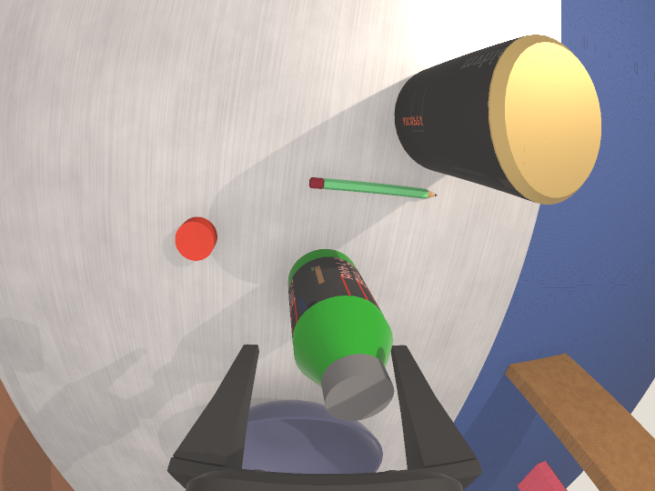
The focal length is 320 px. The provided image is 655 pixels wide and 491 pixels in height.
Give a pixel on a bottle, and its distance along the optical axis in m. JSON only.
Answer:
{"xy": [339, 335], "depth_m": 0.136}

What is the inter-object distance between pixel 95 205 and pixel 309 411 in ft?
0.715

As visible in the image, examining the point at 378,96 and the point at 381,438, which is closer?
the point at 378,96

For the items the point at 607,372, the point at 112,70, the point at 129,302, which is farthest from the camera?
the point at 607,372

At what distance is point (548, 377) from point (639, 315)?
4.142 ft

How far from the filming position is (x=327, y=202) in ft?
0.682

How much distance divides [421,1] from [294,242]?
0.196 m

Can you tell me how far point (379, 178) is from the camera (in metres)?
0.208

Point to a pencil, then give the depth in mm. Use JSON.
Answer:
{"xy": [369, 187], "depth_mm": 202}

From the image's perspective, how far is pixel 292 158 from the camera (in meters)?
0.195

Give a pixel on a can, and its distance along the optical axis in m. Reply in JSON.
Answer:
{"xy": [505, 119], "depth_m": 0.094}

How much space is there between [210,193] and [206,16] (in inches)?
4.68

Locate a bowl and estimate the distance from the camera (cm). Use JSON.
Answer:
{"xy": [307, 440], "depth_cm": 28.4}

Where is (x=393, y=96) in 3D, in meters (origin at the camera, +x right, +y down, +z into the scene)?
(0.044, -0.098, 0.190)

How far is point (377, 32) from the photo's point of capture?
0.173 m

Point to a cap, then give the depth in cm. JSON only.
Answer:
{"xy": [196, 238], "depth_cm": 19.0}

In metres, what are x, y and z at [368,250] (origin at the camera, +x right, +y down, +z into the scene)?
(0.030, 0.004, 0.224)

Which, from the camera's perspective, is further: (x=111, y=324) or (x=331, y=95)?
(x=111, y=324)

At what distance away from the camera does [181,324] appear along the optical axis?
222mm

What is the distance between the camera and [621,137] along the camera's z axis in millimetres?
928

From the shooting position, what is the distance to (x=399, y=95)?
18.2 cm

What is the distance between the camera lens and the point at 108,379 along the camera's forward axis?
23.1cm
